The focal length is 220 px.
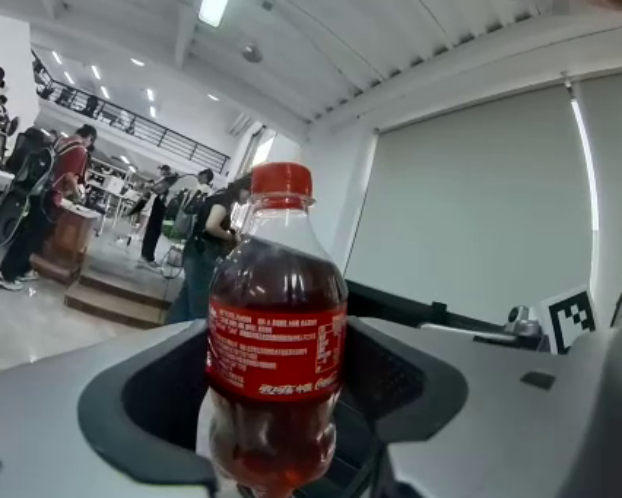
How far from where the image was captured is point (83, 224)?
51.32 inches

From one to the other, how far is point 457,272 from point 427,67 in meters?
1.529

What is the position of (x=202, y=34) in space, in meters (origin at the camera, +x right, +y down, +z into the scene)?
(-0.996, -2.058, 1.344)

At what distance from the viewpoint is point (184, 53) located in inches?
57.88

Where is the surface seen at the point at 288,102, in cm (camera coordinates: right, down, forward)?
(-23.4, -177.6, 231.5)

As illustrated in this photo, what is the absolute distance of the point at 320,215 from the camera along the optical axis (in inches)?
84.53

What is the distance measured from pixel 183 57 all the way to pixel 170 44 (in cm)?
33.4

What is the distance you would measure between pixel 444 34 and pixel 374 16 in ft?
1.730

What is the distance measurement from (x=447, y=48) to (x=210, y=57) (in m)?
2.298

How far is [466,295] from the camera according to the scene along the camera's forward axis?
1.212 metres

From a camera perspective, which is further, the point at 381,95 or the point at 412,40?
the point at 381,95

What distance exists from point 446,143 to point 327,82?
1.299m

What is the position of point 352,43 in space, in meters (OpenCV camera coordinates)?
(0.405, -1.622, 1.321)

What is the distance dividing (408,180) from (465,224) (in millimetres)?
590

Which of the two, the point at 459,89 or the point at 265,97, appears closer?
the point at 459,89

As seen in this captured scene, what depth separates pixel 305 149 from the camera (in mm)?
2694

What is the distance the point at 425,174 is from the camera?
61.40 inches

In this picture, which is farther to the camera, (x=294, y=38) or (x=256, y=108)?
(x=256, y=108)

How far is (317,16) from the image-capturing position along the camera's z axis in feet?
3.679

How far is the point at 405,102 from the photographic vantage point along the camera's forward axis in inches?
63.52

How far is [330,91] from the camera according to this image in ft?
6.470
